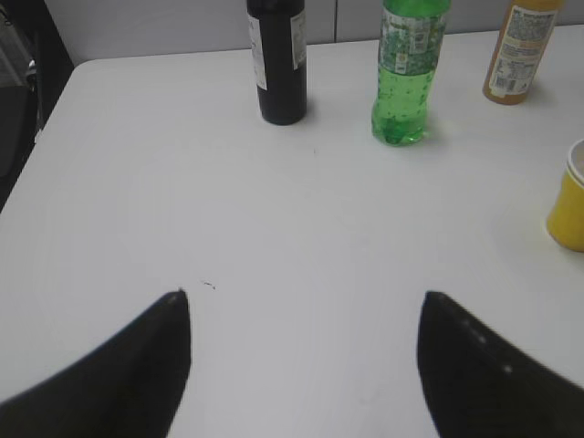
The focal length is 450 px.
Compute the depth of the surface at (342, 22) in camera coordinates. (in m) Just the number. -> 0.63
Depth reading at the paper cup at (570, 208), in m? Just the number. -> 0.36
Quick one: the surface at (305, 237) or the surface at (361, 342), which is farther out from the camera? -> surface at (305, 237)
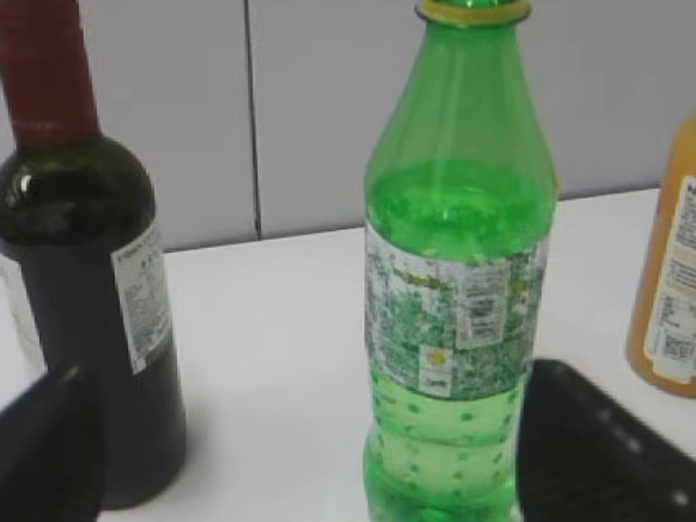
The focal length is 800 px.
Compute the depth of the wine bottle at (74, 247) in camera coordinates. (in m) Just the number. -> 0.26
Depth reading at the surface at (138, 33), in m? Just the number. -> 0.41
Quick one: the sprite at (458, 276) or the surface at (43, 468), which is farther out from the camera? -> sprite at (458, 276)
